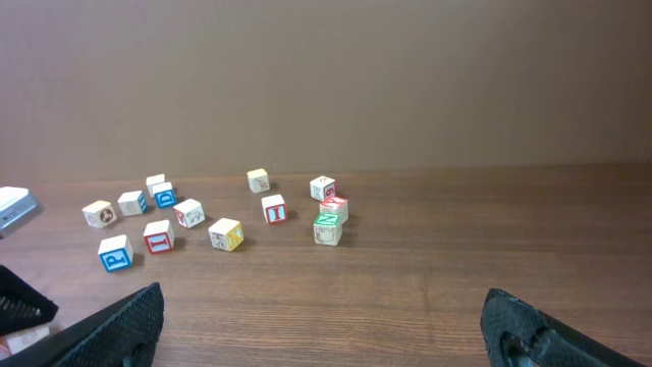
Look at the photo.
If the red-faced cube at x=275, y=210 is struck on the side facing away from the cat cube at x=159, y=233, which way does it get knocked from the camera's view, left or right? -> left
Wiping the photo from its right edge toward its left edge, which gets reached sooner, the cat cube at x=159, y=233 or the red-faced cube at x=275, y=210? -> the red-faced cube
